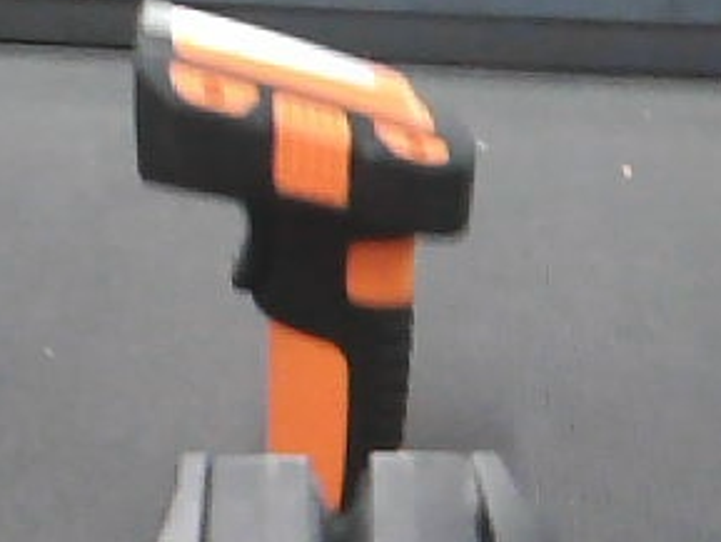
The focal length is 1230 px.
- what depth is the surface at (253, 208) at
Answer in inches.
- Roughly 13.6in.
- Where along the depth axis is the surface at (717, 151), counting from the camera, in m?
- Roughly 0.798m.
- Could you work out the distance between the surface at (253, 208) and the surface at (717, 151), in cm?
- Roughly 52.4cm.
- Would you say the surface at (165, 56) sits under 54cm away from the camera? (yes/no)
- Yes.
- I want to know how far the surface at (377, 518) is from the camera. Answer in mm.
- Roughly 106mm.
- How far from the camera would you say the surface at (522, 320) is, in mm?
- Roughly 584mm.
